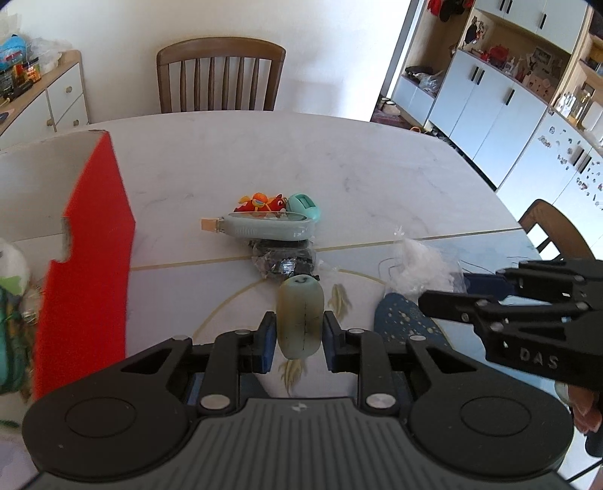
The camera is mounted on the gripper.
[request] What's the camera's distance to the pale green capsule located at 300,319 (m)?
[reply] 0.137 metres
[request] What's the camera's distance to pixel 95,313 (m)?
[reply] 0.137 metres
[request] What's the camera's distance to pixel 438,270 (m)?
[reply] 0.180 metres
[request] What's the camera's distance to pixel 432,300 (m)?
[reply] 0.165 metres
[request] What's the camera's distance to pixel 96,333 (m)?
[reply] 0.134 metres
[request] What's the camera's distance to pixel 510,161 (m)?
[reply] 1.553 metres
